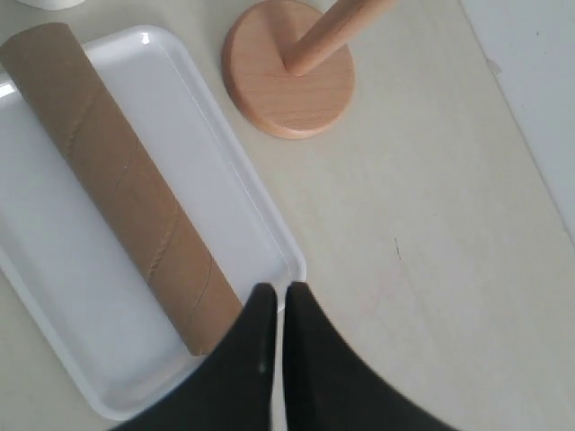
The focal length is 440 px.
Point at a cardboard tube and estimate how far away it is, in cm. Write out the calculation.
Position in the image: (47, 63)
Endpoints: (95, 203), (154, 165)
Span in pixels = √((154 − 95)² + (203 − 165)²) = 70 px
Actual span ≈ 4.6 cm
Depth = focal length × actual span ÷ span in pixels = 440 × 4.6 ÷ 70 = 28.9 cm
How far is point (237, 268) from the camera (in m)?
0.377
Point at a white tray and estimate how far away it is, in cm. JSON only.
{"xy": [73, 276], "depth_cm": 32.5}
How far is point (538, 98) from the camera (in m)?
0.509
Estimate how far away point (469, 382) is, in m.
0.464
